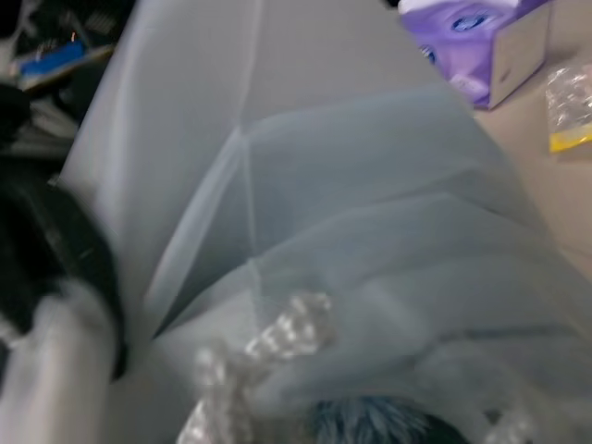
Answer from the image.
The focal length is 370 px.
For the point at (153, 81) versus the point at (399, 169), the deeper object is the point at (399, 169).
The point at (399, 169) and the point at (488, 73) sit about 21 cm from each other.
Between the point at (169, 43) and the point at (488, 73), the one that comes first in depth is the point at (169, 43).
